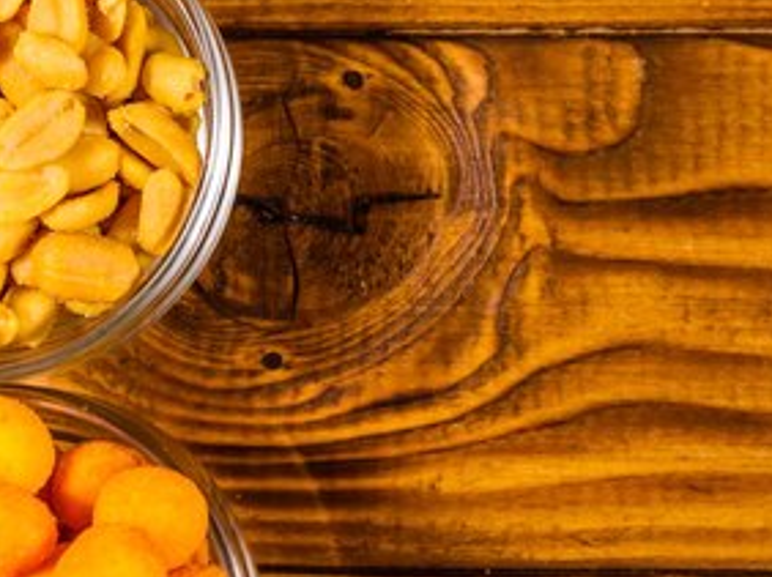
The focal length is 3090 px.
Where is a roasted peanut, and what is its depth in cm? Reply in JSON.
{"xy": [80, 266], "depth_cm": 54.0}
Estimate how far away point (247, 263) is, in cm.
59.2
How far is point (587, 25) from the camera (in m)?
0.594
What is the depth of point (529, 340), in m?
0.591
